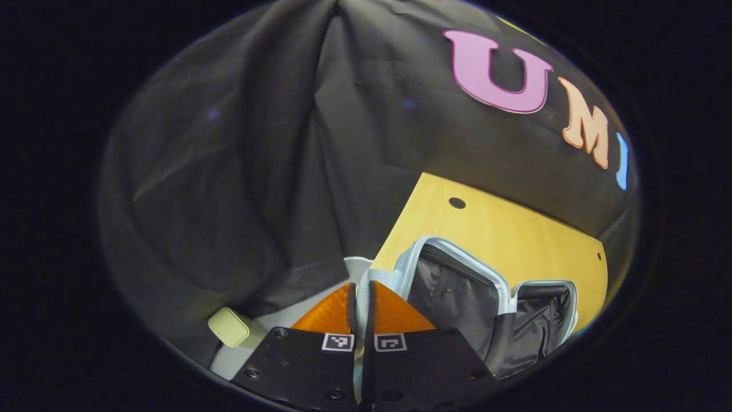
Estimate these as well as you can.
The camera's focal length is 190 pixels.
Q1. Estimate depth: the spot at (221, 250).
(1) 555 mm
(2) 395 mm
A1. 2

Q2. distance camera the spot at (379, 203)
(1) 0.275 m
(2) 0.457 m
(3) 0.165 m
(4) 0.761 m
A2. 4

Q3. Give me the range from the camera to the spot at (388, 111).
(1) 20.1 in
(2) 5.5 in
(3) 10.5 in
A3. 1

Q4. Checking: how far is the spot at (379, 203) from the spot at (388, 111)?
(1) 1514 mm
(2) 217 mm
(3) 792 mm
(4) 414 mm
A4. 4

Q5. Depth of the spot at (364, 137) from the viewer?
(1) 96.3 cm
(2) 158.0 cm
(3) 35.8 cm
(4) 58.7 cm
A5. 4

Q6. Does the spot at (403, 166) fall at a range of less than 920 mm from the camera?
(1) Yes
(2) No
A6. 1

